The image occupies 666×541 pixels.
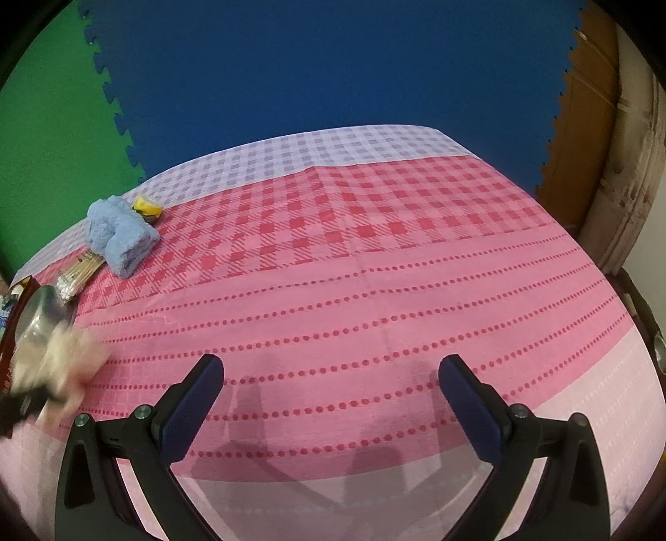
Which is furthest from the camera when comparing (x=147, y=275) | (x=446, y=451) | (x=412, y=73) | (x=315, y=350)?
(x=412, y=73)

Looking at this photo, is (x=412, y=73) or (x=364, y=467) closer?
(x=364, y=467)

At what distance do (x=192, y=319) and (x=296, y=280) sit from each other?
8.7cm

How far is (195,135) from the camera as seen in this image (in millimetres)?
383

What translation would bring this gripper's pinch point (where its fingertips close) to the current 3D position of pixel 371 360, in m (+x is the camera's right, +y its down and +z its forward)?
(0.023, 0.006, 0.012)

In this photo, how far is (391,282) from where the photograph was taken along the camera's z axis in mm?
177

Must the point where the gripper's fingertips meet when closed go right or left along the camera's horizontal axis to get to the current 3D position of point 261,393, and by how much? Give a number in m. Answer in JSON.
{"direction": "left", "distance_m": 0.040}

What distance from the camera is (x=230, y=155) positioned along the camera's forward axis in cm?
38.6

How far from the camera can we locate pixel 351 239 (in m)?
0.21

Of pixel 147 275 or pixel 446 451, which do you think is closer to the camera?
pixel 446 451

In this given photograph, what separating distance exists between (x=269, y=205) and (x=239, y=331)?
156 millimetres

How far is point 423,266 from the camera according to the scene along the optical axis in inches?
7.27

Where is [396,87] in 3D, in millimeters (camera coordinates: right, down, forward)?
(129, -383, 371)

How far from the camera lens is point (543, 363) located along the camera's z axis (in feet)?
0.38

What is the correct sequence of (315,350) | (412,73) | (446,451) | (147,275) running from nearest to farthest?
1. (446,451)
2. (315,350)
3. (147,275)
4. (412,73)

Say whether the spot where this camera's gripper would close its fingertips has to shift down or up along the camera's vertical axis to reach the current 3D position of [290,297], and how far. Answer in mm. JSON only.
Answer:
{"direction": "up", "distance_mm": 28}

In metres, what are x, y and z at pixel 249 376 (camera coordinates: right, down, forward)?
(-0.048, 0.054, 0.141)

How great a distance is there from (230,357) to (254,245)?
0.11 metres

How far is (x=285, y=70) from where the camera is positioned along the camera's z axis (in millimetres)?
328

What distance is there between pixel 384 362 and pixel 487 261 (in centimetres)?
12.3

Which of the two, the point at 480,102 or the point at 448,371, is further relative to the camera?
the point at 480,102

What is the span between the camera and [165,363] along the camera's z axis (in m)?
0.15

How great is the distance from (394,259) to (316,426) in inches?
5.20

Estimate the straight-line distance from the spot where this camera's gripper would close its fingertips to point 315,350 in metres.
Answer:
0.02

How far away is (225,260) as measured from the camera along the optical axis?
212 millimetres

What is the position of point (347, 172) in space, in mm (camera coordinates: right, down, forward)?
(23, -145, 305)
